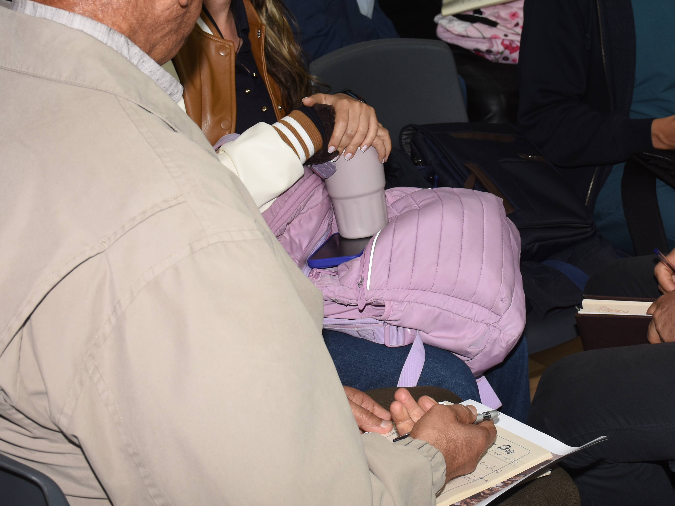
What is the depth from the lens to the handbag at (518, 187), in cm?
250.0
